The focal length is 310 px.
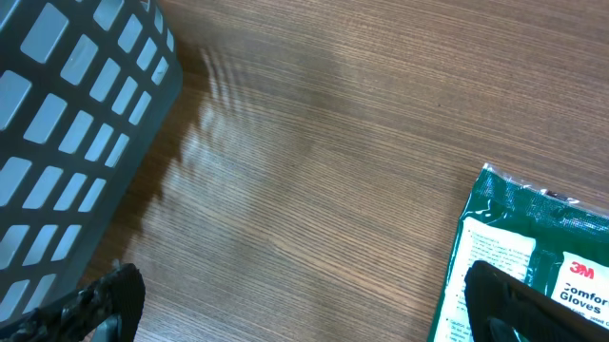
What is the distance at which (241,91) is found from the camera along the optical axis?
0.967ft

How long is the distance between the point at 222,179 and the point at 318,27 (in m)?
0.176

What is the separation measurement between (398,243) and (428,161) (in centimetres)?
7.5

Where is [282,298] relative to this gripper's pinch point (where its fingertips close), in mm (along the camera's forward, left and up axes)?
(152, 18, -68)

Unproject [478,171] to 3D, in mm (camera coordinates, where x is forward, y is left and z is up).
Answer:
(260, -145, 0)

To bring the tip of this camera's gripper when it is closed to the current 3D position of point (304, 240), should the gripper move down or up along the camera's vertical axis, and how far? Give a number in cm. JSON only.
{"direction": "down", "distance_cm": 2.4}

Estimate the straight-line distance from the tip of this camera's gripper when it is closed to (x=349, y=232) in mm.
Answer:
166

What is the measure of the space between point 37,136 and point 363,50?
0.844ft

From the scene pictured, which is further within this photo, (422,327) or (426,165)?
(426,165)

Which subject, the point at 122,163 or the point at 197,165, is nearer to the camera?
the point at 122,163

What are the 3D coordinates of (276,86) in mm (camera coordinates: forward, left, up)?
(293, 28, 81)

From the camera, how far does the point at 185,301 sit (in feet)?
0.830

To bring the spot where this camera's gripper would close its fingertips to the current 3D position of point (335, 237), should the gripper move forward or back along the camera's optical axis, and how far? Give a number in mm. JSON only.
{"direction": "forward", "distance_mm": 161}

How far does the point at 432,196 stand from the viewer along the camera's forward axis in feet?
0.845

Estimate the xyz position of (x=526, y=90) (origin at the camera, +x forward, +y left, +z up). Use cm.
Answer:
(27.3, -19.7, 7.3)

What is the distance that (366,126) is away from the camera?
0.907 feet

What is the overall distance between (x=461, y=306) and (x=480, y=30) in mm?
248

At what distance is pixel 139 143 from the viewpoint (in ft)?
0.868

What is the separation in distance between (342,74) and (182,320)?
0.838ft

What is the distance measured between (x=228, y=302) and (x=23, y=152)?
0.170m

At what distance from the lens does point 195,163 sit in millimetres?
281

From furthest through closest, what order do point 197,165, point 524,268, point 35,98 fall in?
point 197,165 → point 524,268 → point 35,98

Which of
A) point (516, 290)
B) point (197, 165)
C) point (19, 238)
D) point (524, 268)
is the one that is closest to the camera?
point (516, 290)

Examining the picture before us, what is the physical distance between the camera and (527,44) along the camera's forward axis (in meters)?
0.284

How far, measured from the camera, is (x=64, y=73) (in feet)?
0.540

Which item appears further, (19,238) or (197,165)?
(197,165)

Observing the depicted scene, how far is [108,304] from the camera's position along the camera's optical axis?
0.250 ft
